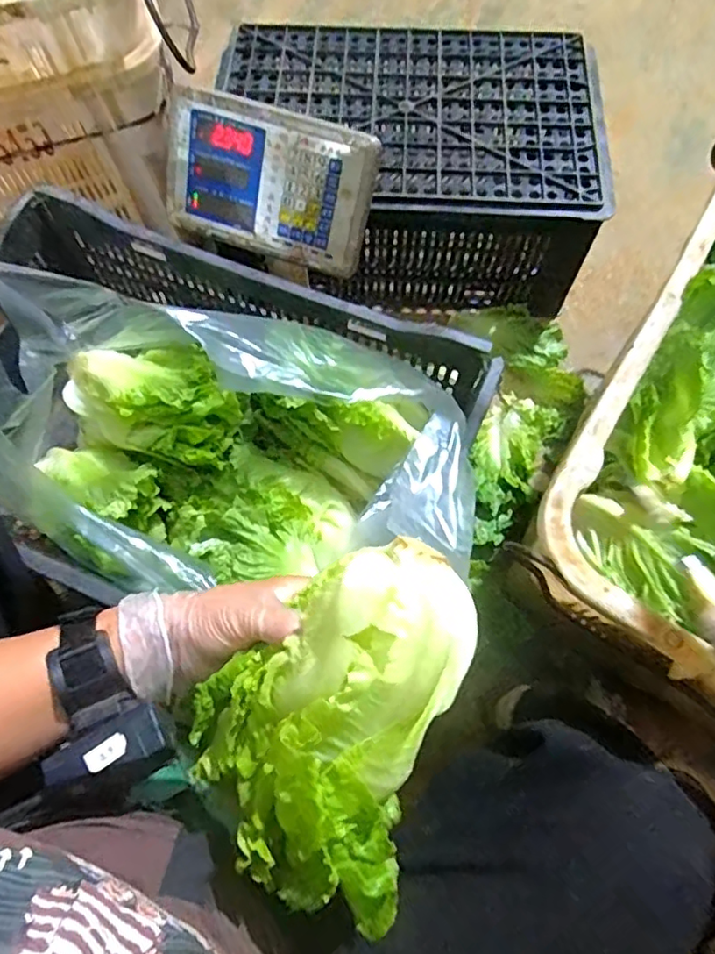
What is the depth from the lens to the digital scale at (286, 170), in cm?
68.8
